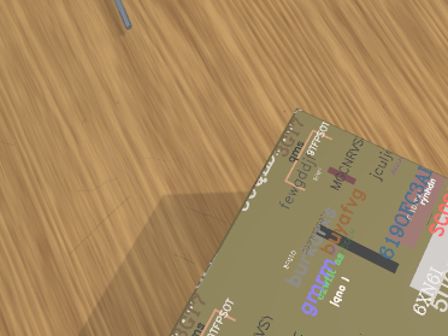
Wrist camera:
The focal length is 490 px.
Compare the depth of point (210, 187) and point (227, 5); which is closer to the camera?
[A] point (227, 5) [B] point (210, 187)
Answer: B
Can you measure point (210, 257) to point (210, 187)?
[A] 1.3 inches [B] 2.2 inches
Answer: A
What's the range from the camera to point (210, 257)?
[A] 13.2 inches [B] 8.1 inches
Answer: B
Depth to point (72, 74), please.
[A] 5.2 inches [B] 17.7 inches [C] 2.8 inches [D] 9.6 inches
Answer: D
